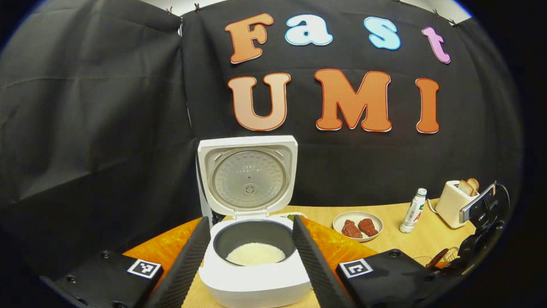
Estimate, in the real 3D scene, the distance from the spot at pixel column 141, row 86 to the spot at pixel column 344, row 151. about 39.5 inches
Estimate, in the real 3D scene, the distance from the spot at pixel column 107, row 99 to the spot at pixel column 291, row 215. about 36.6 inches
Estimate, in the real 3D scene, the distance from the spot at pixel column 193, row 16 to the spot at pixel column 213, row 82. about 25.6 inches
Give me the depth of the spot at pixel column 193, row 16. about 32.5 inches
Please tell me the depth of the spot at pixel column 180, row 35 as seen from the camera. about 34.7 inches
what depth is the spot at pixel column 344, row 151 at about 31.6 inches
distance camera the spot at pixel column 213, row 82 about 36.2 inches
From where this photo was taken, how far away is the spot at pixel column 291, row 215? about 29.1 inches
